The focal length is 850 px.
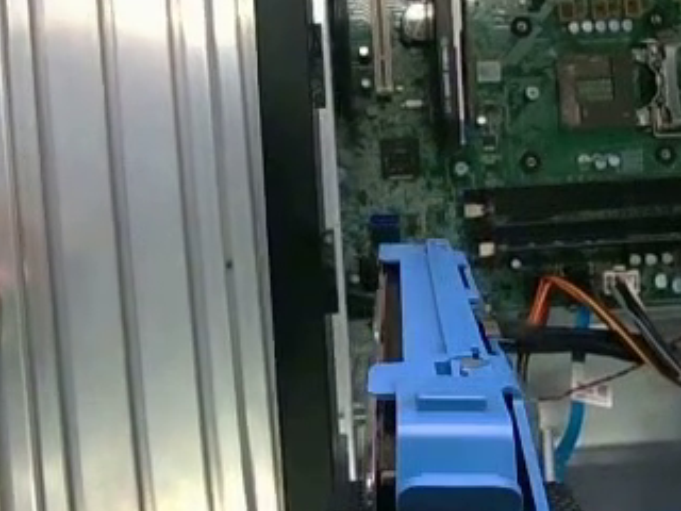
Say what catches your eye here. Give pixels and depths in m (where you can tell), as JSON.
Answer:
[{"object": "orange cables", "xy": [607, 314]}, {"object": "blue rails", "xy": [450, 465], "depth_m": 0.122}]

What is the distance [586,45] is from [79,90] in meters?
0.288

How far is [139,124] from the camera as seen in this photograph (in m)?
0.487

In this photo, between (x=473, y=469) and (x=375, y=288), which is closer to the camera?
(x=473, y=469)

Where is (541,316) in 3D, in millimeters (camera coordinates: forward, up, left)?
(417, -30, -100)

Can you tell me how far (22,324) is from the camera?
1.633 feet

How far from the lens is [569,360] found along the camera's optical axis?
1.388 feet

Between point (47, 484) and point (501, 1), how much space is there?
0.374 meters

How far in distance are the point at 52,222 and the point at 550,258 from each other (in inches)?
11.08

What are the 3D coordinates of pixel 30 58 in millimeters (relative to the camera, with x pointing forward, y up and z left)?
(489, 114, 178)

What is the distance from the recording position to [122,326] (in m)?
0.494

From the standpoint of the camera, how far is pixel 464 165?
455 millimetres

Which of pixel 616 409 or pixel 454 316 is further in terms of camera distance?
pixel 616 409

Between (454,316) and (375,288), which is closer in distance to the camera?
(454,316)

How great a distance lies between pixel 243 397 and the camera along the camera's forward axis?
0.492m

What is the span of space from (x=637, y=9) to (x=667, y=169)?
89 mm

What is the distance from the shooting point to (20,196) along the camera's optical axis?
1.620ft

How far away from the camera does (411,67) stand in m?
0.455
